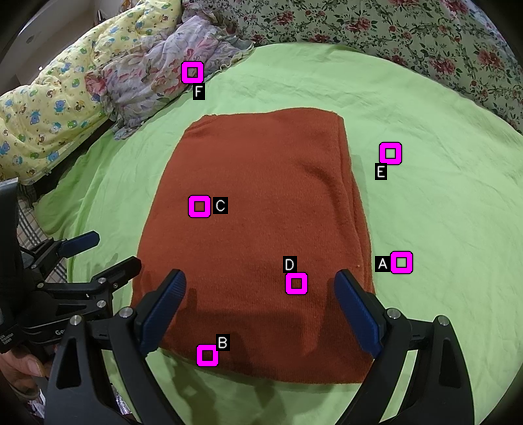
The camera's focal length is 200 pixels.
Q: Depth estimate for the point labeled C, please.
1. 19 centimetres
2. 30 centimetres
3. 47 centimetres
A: 1. 19 centimetres
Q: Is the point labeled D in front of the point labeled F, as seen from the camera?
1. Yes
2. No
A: 1. Yes
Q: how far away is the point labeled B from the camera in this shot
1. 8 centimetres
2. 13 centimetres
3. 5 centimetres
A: 2. 13 centimetres
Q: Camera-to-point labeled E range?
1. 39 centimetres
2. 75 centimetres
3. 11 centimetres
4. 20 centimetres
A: 4. 20 centimetres
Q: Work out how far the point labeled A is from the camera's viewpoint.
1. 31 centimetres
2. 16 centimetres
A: 2. 16 centimetres
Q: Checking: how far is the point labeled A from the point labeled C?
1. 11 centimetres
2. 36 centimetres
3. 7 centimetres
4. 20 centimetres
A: 4. 20 centimetres
